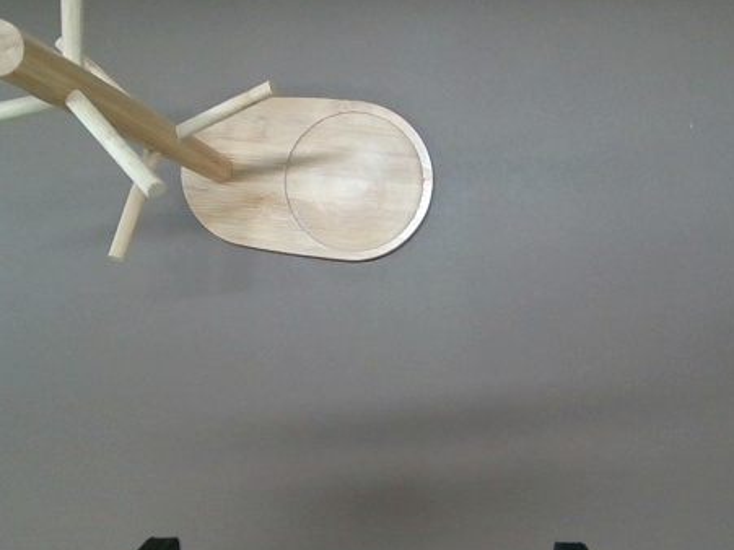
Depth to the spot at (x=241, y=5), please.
57.1 centimeters
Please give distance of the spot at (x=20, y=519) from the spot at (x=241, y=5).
50.8 centimeters
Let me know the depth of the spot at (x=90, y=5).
58.5 centimeters
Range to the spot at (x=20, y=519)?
58.9 centimeters
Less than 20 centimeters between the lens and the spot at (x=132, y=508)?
no
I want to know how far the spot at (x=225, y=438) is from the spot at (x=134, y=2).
39.4 centimeters
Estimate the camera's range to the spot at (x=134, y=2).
58.1 centimeters
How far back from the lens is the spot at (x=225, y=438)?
57.0 centimeters
